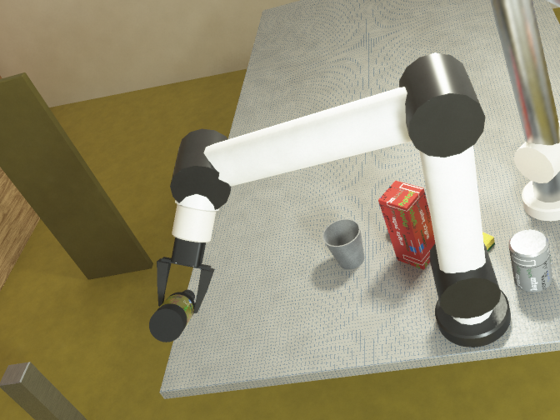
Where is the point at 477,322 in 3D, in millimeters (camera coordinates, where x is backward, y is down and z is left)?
(-1224, 215, -377)

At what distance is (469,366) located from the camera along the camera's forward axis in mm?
2154

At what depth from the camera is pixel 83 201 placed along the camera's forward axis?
112.48 inches

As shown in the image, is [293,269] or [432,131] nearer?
[432,131]

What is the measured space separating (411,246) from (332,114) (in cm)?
46.3

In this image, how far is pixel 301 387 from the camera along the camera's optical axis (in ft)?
7.63

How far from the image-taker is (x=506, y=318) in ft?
3.99

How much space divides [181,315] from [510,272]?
675mm

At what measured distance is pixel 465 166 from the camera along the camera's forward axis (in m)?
0.99

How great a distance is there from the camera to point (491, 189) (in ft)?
5.02

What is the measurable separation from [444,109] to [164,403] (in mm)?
1924

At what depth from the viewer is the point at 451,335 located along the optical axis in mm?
1233

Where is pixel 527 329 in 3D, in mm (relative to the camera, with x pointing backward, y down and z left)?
(-1219, 227, -470)

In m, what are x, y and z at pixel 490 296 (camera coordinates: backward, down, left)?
(-1.149, 0.154, -0.376)

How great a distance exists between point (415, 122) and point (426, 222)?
1.626 feet

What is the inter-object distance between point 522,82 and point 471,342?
0.51m

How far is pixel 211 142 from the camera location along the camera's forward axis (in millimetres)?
1224

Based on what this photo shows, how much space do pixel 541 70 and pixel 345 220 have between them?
20.76 inches

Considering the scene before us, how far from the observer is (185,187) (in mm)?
1198
